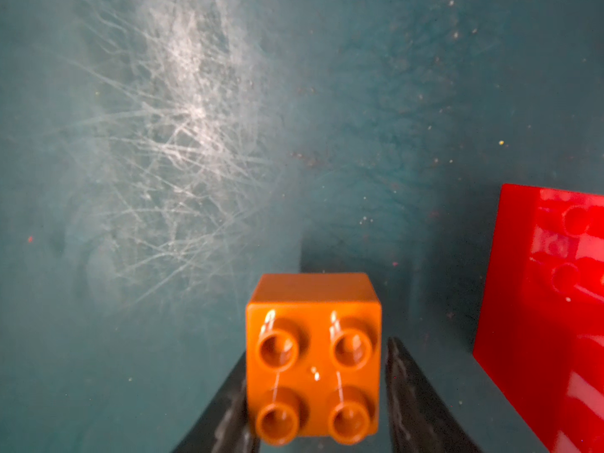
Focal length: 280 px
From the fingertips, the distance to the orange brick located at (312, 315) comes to 3.7 centimeters.
